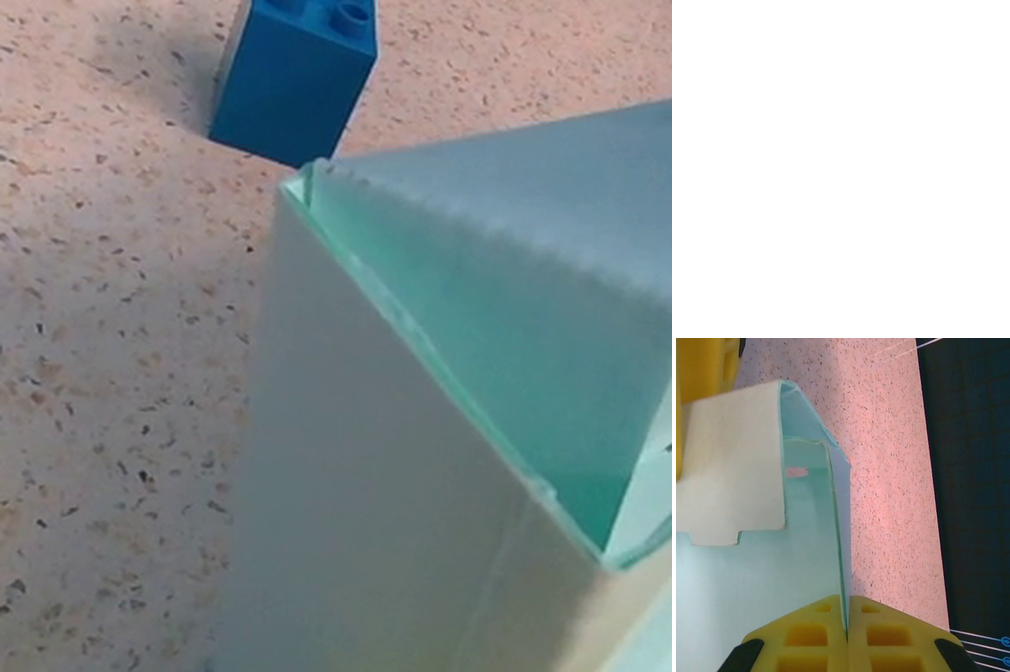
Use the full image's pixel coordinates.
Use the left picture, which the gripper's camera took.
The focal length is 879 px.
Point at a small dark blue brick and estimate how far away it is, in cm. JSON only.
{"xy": [291, 57], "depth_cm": 20.9}
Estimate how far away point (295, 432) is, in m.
0.085
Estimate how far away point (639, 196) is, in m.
0.074
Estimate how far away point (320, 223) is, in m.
0.077
